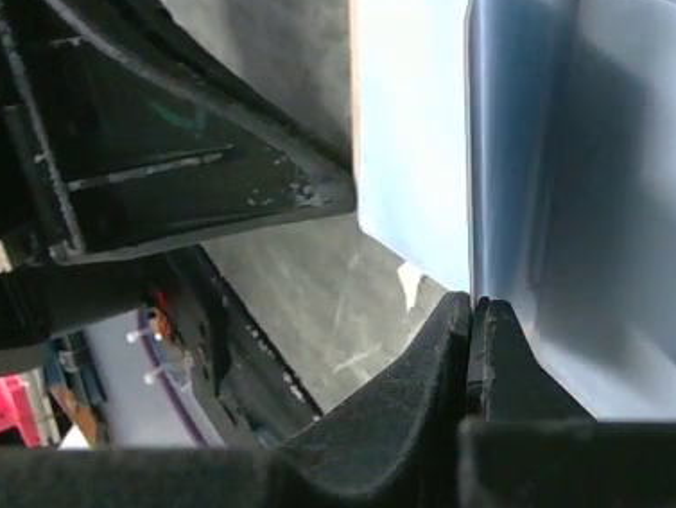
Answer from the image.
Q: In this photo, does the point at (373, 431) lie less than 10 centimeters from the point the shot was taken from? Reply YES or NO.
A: YES
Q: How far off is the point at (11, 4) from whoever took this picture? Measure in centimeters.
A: I'd estimate 22.9 centimeters.
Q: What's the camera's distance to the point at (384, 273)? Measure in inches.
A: The depth is 10.3 inches.
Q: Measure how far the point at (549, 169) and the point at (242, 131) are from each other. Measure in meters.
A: 0.117 meters
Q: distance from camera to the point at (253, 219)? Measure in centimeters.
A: Looks like 25.1 centimeters.
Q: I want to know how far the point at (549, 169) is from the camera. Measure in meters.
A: 0.154 meters, roughly.
